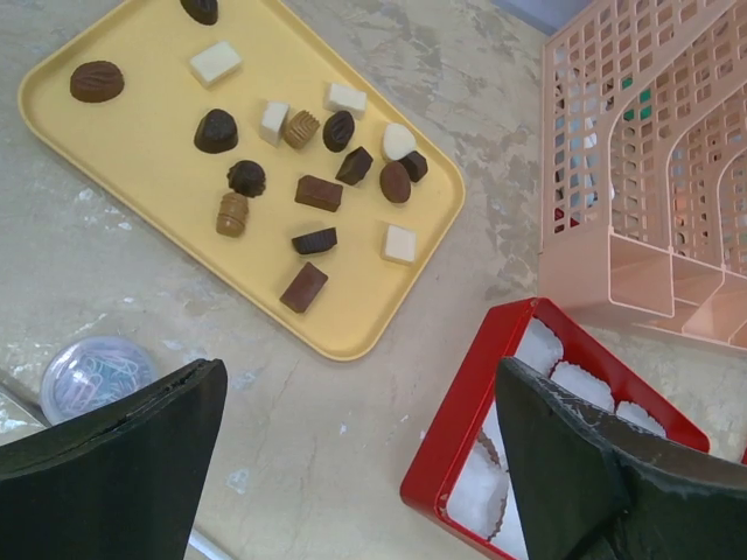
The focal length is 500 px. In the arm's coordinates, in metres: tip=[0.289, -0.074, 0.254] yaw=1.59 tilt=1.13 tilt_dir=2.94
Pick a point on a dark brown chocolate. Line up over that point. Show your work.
Dark brown chocolate: at (309, 280)
Spot straight below the gripper: (226, 395)
Error right in the image ≈ 0.051 m
Error up in the image ≈ 0.086 m
Image right, in the arm's axes = (cos(yaw), sin(yaw)) = (cos(1.59), sin(1.59)) = (-0.019, 1.000)
Image up, in the arm's axes = (-sin(yaw), cos(yaw)) = (-1.000, -0.019)
Move = error right × image right + error up × image up = 0.051 × (-0.019, 1.000) + 0.086 × (-1.000, -0.019) = (-0.087, 0.049) m
Target = tip + move = (0.289, -0.074) + (-0.087, 0.049) = (0.202, -0.025) m
Distance to move = √((-0.087)² + 0.049²) = 0.100 m
Lined up before the move (within 0.02 m)? 0.100 ≥ 0.02, so no
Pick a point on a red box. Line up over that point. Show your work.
Red box: at (440, 457)
Spot straight below the gripper: (226, 395)
Error right in the image ≈ 0.157 m
Error up in the image ≈ -0.044 m
Image right, in the arm's axes = (cos(yaw), sin(yaw)) = (cos(1.59), sin(1.59)) = (-0.019, 1.000)
Image up, in the arm's axes = (-sin(yaw), cos(yaw)) = (-1.000, -0.019)
Move = error right × image right + error up × image up = 0.157 × (-0.019, 1.000) + (-0.044) × (-1.000, -0.019) = (0.041, 0.158) m
Target = tip + move = (0.289, -0.074) + (0.041, 0.158) = (0.330, 0.084) m
Distance to move = √(0.041² + 0.158²) = 0.163 m
Lined up before the move (within 0.02 m)? 0.163 ≥ 0.02, so no
